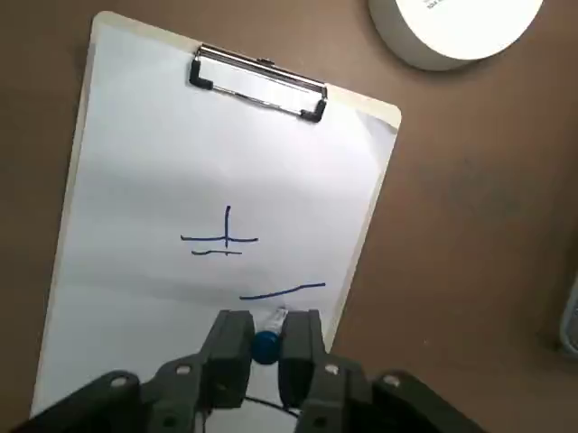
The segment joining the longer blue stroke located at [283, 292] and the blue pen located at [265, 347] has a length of 151mm.
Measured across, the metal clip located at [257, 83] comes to 31mm.
